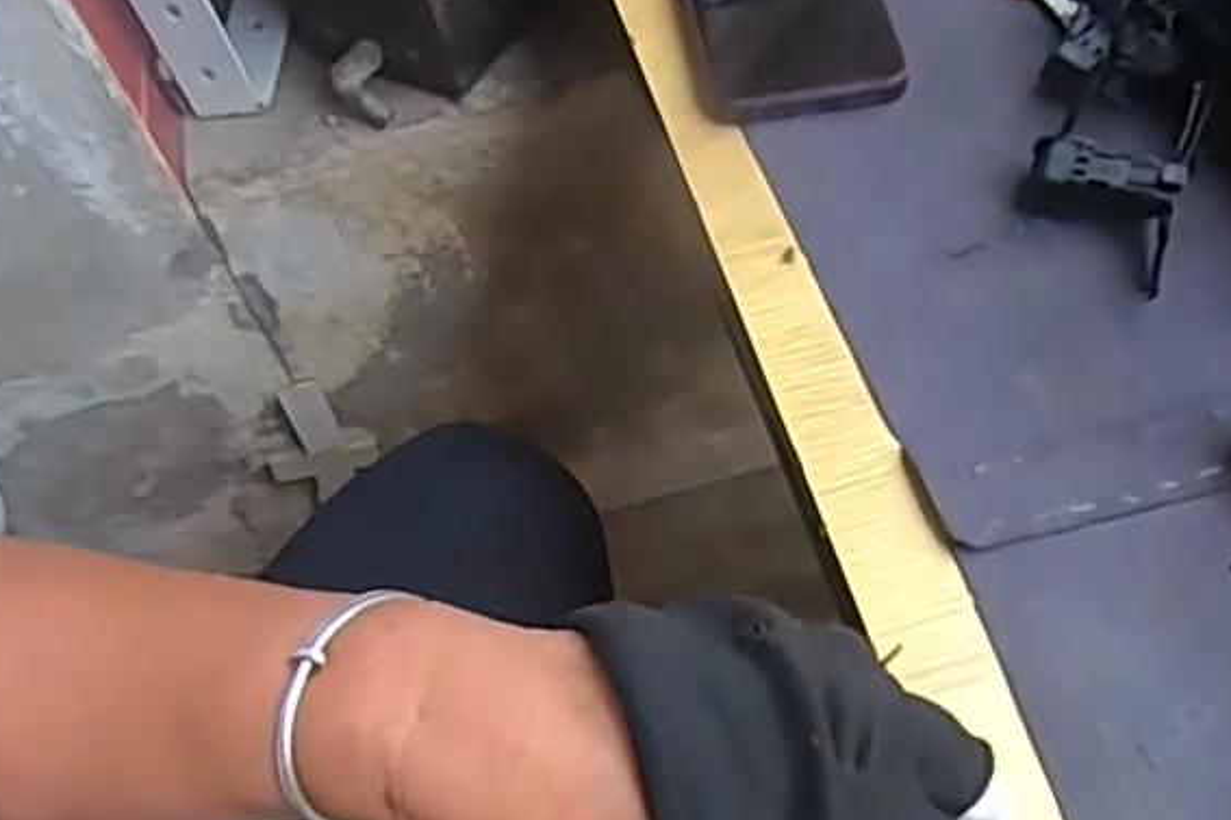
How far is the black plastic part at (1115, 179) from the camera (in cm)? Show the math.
Edge pixels: (1203, 84), (1144, 296)
Physical size ≈ 7.6 cm
Size in pixels = √((1203 - 1144)² + (296 - 84)²) = 220 px
Focal length ≈ 1220 px
Depth = focal length × physical size / size in pixels = 1220 × 7.6 / 220 = 42.1 cm
